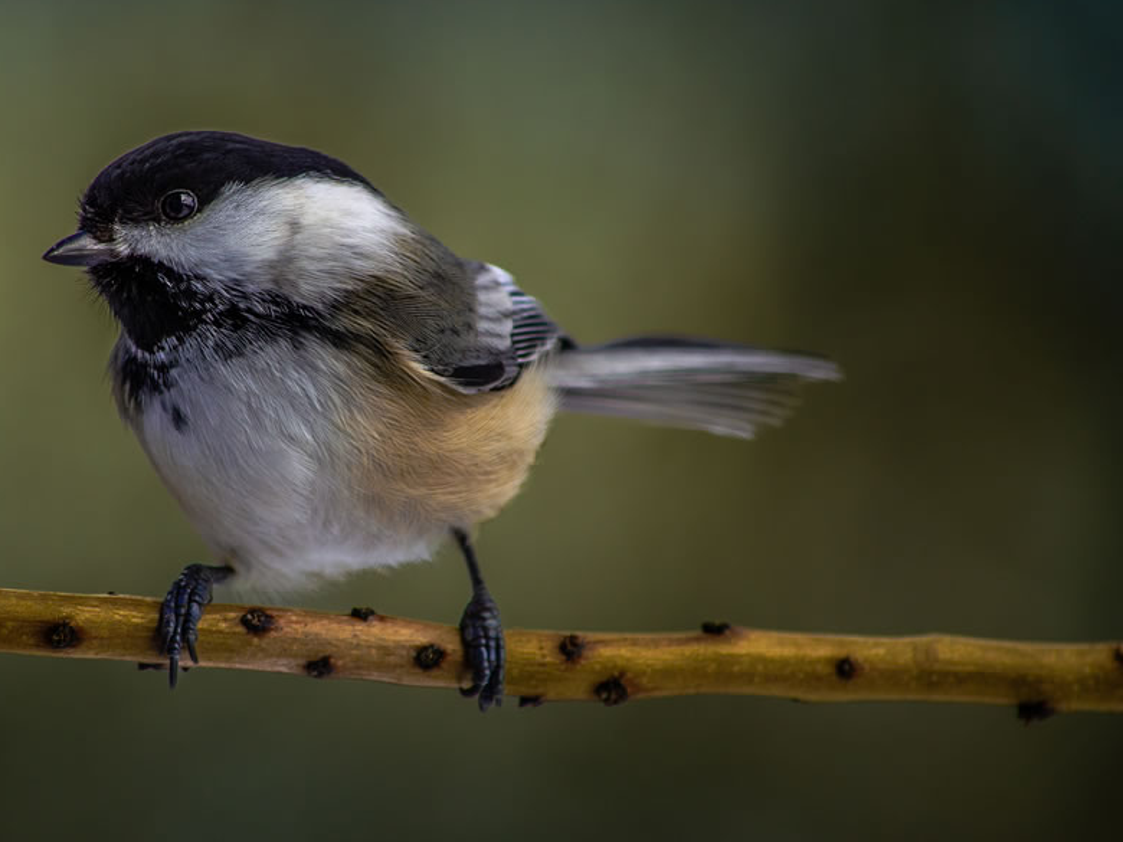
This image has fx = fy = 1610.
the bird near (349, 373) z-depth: 20.8 centimeters.
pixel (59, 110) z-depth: 30.2 centimeters.
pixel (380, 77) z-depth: 31.0 centimeters.
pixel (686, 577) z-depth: 31.0 centimeters.
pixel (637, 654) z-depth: 20.7 centimeters.
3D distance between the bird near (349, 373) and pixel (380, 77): 11.7 centimeters.
